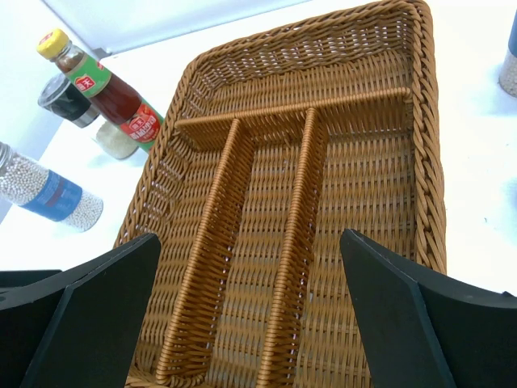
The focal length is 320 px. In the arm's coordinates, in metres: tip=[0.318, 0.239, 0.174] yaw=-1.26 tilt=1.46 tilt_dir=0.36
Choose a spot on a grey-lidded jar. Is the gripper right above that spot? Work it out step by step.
Grey-lidded jar: at (31, 186)
Going straight down, the gripper lands at: (330, 307)
Gap right in the image ≈ -0.318 m
Gap up in the image ≈ 0.155 m
Image right, in the arm's axes = (cos(yaw), sin(yaw)) = (cos(-1.26), sin(-1.26)) = (0.306, -0.952)
Image up, in the arm's axes = (-sin(yaw), cos(yaw)) = (0.952, 0.306)
Move = gap right × image right + gap up × image up = -0.318 × (0.306, -0.952) + 0.155 × (0.952, 0.306) = (0.050, 0.350) m
New position = tip + move = (0.318, 0.239) + (0.050, 0.350) = (0.368, 0.589) m
Length of the move = √(0.050² + 0.350²) = 0.354 m
Lined up (within 0.02 m)? 0.354 ≥ 0.02, so no
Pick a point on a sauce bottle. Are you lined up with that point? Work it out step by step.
Sauce bottle: at (119, 103)
Going straight down, the gripper lands at: (330, 307)
Gap right in the image ≈ -0.195 m
Gap up in the image ≈ 0.234 m
Image right, in the arm's axes = (cos(yaw), sin(yaw)) = (cos(-1.26), sin(-1.26)) = (0.306, -0.952)
Image up, in the arm's axes = (-sin(yaw), cos(yaw)) = (0.952, 0.306)
Move = gap right × image right + gap up × image up = -0.195 × (0.306, -0.952) + 0.234 × (0.952, 0.306) = (0.163, 0.257) m
New position = tip + move = (0.318, 0.239) + (0.163, 0.257) = (0.481, 0.496) m
Length of the move = √(0.163² + 0.257²) = 0.304 m
Lined up (within 0.02 m)? 0.304 ≥ 0.02, so no
